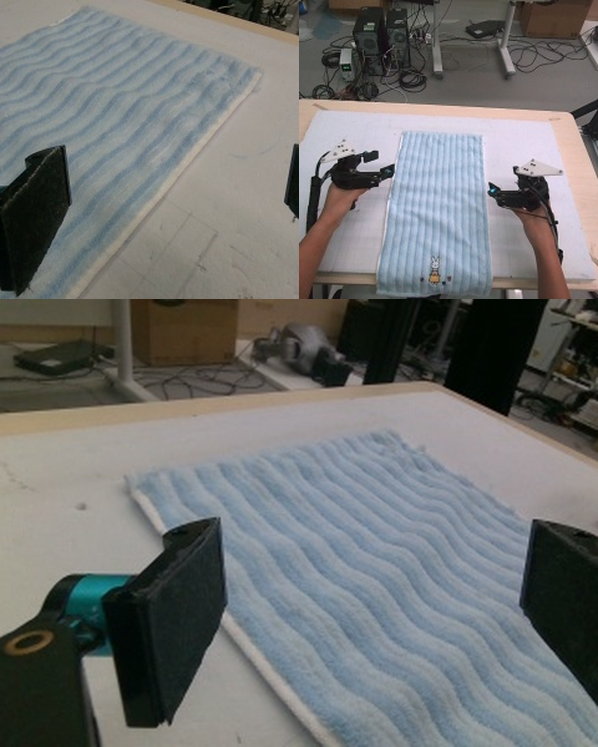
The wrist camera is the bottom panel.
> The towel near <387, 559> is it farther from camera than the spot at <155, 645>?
Yes
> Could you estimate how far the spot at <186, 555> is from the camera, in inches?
3.2 inches
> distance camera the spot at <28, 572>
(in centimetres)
19.5 centimetres
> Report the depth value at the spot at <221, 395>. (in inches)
79.4 inches
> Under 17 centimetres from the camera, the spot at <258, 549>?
No
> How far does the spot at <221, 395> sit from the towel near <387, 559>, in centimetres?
193.0 centimetres
